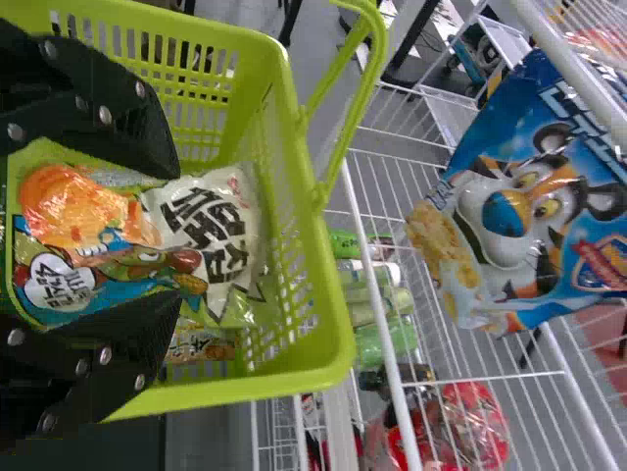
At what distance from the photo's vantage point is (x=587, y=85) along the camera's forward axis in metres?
0.224

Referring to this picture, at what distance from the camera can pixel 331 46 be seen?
2.150 meters

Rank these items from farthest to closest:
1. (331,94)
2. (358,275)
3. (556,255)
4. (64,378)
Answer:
1. (331,94)
2. (358,275)
3. (556,255)
4. (64,378)

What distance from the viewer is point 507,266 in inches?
15.34

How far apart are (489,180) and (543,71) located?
0.120 m

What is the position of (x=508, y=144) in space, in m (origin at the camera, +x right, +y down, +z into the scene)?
(0.203, -0.094, 0.407)

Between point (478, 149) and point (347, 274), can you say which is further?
point (347, 274)

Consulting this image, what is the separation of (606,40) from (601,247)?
0.755ft

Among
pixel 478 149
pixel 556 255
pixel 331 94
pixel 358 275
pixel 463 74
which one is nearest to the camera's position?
pixel 556 255

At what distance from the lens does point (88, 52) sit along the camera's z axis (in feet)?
0.433

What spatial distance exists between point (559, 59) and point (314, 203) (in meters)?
0.190

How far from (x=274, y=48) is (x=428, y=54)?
2.412 metres

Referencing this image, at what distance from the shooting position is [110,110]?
0.463 feet

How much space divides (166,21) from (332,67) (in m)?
0.195

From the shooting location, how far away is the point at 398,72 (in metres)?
2.191

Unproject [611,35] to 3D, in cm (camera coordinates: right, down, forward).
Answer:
(31.4, -21.1, 41.0)

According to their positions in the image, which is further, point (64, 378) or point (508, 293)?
point (508, 293)

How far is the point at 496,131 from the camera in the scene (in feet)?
1.390

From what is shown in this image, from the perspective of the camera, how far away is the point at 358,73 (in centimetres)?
208.9

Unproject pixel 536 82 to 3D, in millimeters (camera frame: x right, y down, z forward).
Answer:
(224, -155, 393)

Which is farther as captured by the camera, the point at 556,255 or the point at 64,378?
the point at 556,255

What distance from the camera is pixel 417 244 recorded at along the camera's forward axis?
0.485 m

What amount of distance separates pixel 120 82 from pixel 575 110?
402 mm
